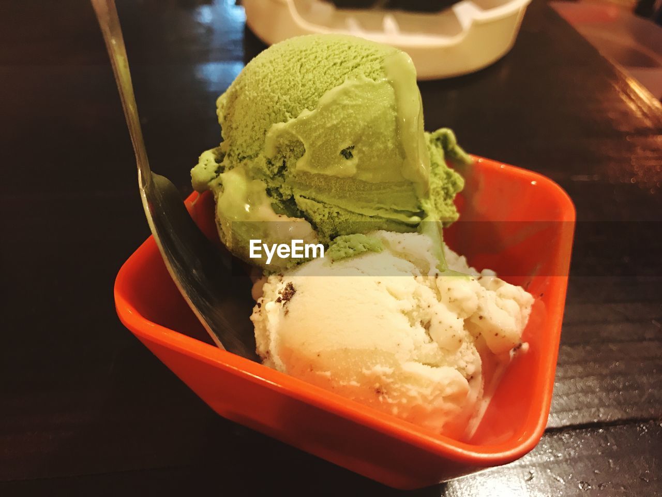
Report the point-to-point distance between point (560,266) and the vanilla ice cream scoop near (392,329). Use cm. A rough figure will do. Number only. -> 5
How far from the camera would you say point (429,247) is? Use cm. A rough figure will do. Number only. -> 16
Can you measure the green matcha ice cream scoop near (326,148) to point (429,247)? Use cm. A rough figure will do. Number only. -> 4
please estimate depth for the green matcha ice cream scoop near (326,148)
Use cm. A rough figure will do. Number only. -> 16
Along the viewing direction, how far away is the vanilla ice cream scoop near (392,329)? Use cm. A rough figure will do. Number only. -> 15
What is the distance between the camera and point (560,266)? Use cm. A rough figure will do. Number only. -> 17
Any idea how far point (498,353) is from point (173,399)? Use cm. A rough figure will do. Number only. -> 9
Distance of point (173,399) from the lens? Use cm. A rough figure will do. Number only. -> 17
